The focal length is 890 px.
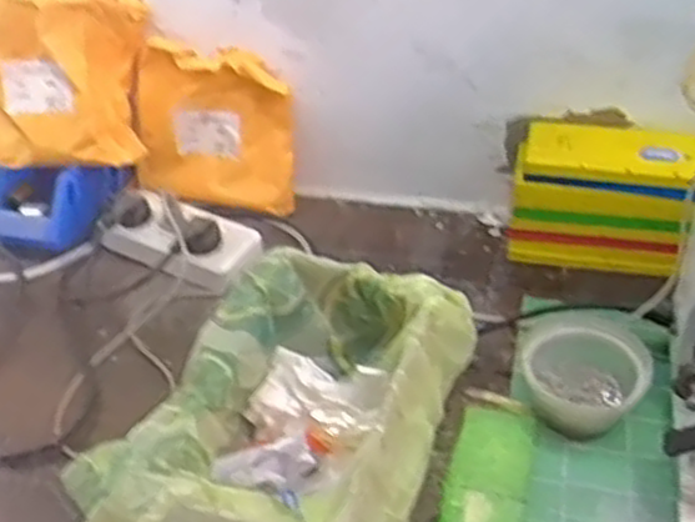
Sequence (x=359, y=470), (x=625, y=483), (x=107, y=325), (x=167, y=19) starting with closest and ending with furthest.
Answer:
(x=359, y=470) < (x=625, y=483) < (x=107, y=325) < (x=167, y=19)

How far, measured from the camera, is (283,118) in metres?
0.88

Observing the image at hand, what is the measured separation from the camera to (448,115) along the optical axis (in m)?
0.88

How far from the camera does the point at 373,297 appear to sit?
2.265 feet

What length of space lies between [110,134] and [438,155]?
32.7cm

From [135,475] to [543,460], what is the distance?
299mm

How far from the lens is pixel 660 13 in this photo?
29.82 inches

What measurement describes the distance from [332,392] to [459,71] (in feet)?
1.16

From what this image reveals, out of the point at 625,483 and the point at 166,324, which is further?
the point at 166,324

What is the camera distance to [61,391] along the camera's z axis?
742mm

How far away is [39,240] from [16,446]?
9.39 inches

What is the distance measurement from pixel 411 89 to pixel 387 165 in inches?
3.67

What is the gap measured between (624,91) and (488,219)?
7.31 inches

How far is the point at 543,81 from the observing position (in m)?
0.82

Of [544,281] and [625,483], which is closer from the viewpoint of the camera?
[625,483]

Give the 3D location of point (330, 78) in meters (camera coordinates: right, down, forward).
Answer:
(-0.017, -0.182, 0.889)

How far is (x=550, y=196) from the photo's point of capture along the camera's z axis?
81.4cm

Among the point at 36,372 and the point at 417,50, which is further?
the point at 417,50

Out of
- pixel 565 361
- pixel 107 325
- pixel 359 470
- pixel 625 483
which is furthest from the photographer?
pixel 107 325

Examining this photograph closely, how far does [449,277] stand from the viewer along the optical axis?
0.85 meters

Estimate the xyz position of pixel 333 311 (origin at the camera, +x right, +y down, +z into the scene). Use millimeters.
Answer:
(-11, 40, 707)

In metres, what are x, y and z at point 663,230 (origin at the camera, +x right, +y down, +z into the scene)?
(0.283, -0.027, 0.798)

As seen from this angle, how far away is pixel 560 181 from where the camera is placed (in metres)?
0.81
